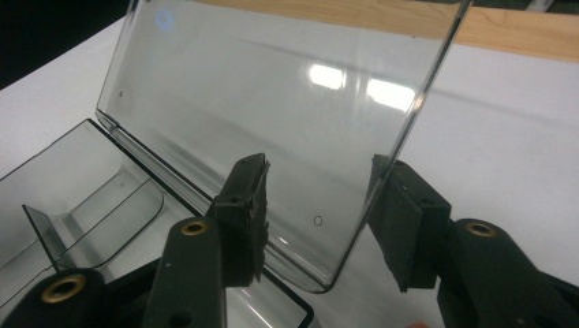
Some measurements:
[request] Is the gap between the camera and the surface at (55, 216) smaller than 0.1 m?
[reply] no
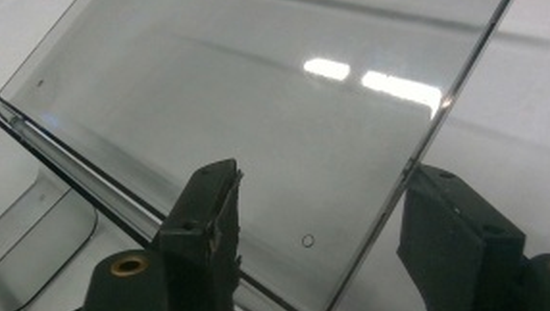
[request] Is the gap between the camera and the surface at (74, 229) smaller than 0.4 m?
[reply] yes
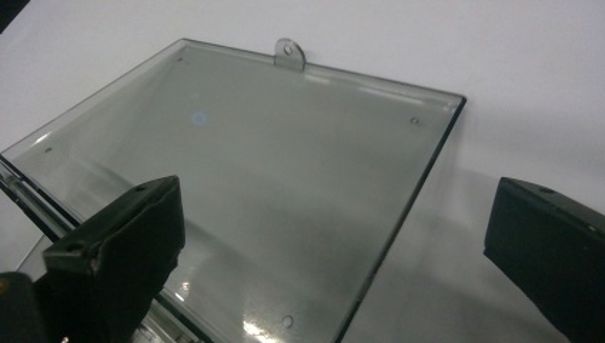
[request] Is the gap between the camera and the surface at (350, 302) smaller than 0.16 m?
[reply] yes
